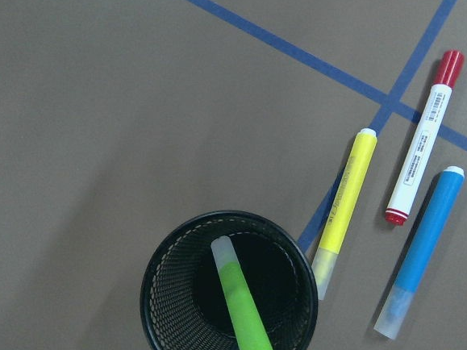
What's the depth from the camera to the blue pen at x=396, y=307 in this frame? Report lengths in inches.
10.2 inches
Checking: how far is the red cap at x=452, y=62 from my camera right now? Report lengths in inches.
11.3 inches
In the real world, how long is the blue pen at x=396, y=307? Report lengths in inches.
5.1 inches
